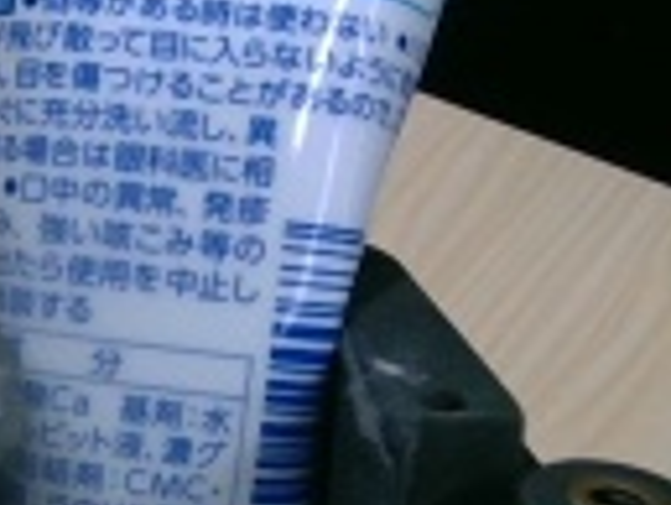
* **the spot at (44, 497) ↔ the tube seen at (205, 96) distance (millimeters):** 33
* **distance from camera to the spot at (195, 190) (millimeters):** 83
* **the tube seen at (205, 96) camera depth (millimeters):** 82
